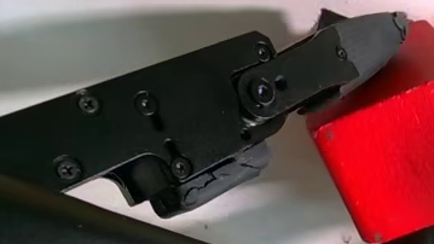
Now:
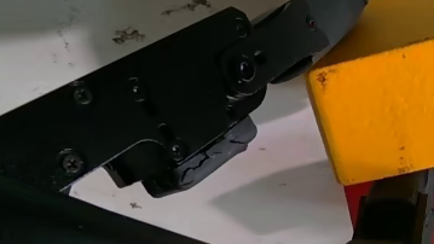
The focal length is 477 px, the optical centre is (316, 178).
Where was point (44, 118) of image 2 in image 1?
on the gripper
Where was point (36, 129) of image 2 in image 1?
on the gripper
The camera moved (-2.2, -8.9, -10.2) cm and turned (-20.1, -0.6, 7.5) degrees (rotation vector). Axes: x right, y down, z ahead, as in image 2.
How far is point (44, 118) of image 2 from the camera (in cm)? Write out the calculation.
Same point in image 1: it moves with the camera, so can't triangulate
Estimated depth ≈ 7.3 cm
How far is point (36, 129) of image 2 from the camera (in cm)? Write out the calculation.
Same point in image 1: it moves with the camera, so can't triangulate
Estimated depth ≈ 7.2 cm
